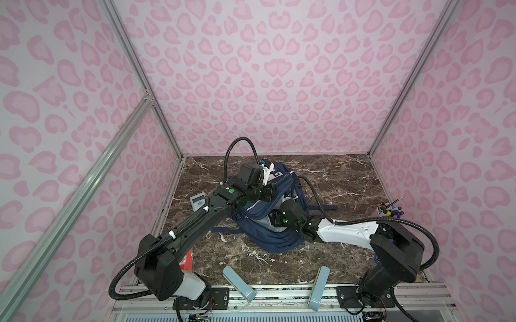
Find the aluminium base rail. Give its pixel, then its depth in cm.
(291, 304), 73.6 cm
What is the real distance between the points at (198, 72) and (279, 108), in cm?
41.4
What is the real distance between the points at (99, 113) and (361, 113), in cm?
114.8
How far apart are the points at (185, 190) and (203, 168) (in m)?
0.168
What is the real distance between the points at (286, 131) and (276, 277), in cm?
74.0
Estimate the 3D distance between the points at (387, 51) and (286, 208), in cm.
78.2
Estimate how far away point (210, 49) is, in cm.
83.4
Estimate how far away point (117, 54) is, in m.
0.761
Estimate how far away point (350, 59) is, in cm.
86.8
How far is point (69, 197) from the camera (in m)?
0.578
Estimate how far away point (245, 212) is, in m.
0.802
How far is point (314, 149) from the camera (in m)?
1.256
